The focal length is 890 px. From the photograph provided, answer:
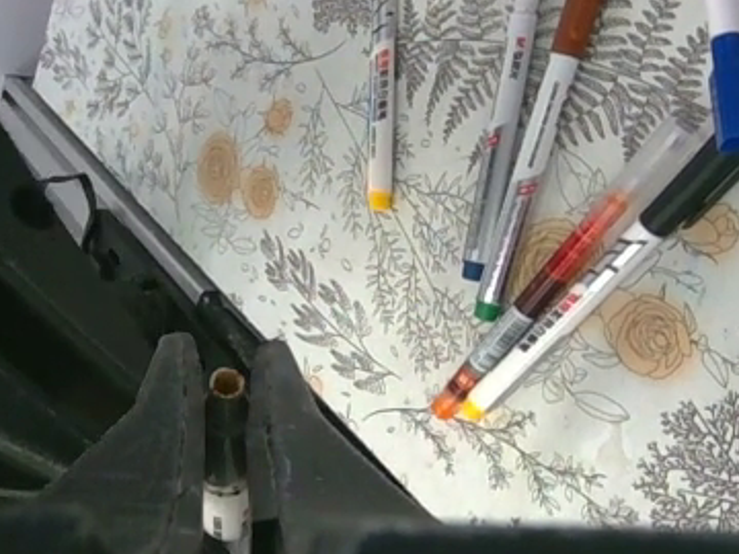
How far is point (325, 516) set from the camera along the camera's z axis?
7.8 cm

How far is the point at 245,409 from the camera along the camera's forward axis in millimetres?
112

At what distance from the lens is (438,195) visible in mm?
369

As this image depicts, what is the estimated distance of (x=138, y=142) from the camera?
53.7 centimetres

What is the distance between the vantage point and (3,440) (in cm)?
14.6

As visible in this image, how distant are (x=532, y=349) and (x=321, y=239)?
12.9 cm

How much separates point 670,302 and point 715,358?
22 mm

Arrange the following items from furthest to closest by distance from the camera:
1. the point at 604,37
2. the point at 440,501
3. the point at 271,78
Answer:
the point at 271,78, the point at 440,501, the point at 604,37

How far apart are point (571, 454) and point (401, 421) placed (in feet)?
0.263

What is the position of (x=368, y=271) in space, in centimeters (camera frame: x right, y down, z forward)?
(-0.2, -0.2, 39.6)

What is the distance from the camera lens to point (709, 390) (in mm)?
294

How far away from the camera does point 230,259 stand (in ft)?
1.539

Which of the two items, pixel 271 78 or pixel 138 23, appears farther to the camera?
pixel 138 23

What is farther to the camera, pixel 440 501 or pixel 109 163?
pixel 109 163

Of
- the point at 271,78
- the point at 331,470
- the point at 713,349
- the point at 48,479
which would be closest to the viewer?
the point at 331,470

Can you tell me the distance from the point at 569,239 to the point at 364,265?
109 mm

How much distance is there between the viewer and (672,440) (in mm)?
301

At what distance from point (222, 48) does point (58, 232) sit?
330 millimetres

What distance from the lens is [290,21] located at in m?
0.435

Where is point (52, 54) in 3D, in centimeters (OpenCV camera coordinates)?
(-23.4, -16.4, 62.5)

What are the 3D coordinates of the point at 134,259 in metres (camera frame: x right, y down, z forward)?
(-0.142, -0.010, 0.520)

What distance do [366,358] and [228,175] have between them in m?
0.136

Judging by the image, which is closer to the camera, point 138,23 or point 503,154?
point 503,154
